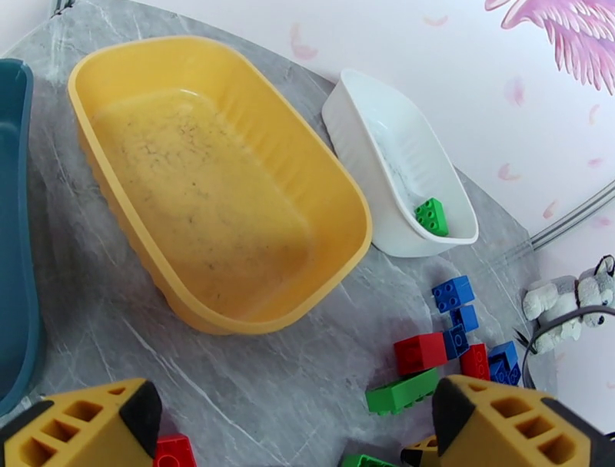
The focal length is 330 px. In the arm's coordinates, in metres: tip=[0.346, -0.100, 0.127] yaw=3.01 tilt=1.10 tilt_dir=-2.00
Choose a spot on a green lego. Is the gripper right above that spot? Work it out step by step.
Green lego: at (398, 396)
Where the gripper would land: (206, 402)
Gap right in the picture ≈ 0.139 m
Gap up in the picture ≈ 0.005 m
Picture right, in the arm's axes = (cos(yaw), sin(yaw)) = (cos(3.01), sin(3.01)) = (-0.991, 0.131)
Picture up, in the arm's axes = (-sin(yaw), cos(yaw)) = (-0.131, -0.991)
Move = gap right × picture right + gap up × picture up = 0.139 × (-0.991, 0.131) + 0.005 × (-0.131, -0.991) = (-0.138, 0.013) m
New position = tip + move = (0.346, -0.100) + (-0.138, 0.013) = (0.208, -0.087) m
Distance to move = √((-0.138)² + 0.013²) = 0.139 m
Lined up (within 0.02 m)? 0.139 ≥ 0.02, so no
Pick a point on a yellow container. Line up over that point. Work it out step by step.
Yellow container: at (244, 217)
Where the gripper would land: (206, 402)
Gap right in the picture ≈ 0.014 m
Gap up in the picture ≈ 0.142 m
Picture right, in the arm's axes = (cos(yaw), sin(yaw)) = (cos(3.01), sin(3.01)) = (-0.991, 0.131)
Picture up, in the arm's axes = (-sin(yaw), cos(yaw)) = (-0.131, -0.991)
Move = gap right × picture right + gap up × picture up = 0.014 × (-0.991, 0.131) + 0.142 × (-0.131, -0.991) = (-0.032, -0.139) m
New position = tip + move = (0.346, -0.100) + (-0.032, -0.139) = (0.314, -0.239) m
Distance to move = √((-0.032)² + (-0.139)²) = 0.143 m
Lined up to begin with (within 0.02 m)? 0.143 ≥ 0.02, so no
